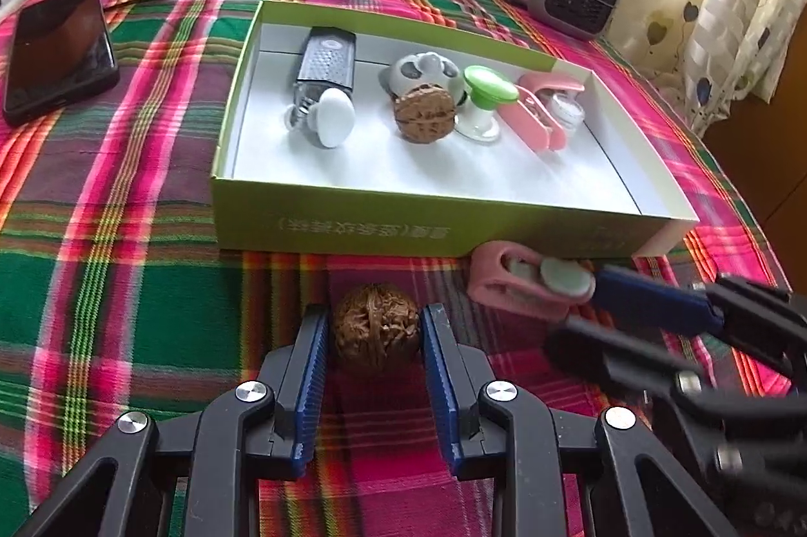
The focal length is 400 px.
1. First claim: the wrinkled brown walnut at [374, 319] is closer to the camera than the black phone. Second claim: the black phone is closer to the camera than the wrinkled brown walnut. Which should be accepted, the second claim or the first claim?
The first claim
2. If they were exactly equal in size, which would fill less of the frame: the wrinkled brown walnut or the black phone?
The black phone
3. When a scanner sweeps this picture from top to bottom, does it reach the black phone earlier than the pink clip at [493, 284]?
Yes
4. If the black phone were pushed sideways toward the image's nearest edge, would it go right or left?
Left
5. If the black phone shifted slightly left in the frame, would the horizontal distance between the black phone and the pink clip shrink?
No
